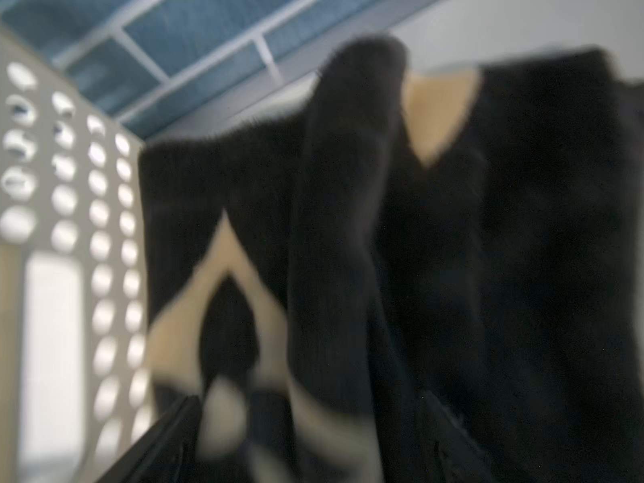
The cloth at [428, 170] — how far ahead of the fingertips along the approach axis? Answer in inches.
Around 2.4 in forward.

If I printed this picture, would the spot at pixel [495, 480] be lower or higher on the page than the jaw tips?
The spot at pixel [495, 480] is lower in the picture.

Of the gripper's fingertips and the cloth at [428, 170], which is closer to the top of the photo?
The cloth at [428, 170] is nearer the top of the photo than the gripper's fingertips.

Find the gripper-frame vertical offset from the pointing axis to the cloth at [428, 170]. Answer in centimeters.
Shift 6.3 cm up.

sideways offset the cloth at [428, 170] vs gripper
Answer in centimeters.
Looks like 5.6 cm right.

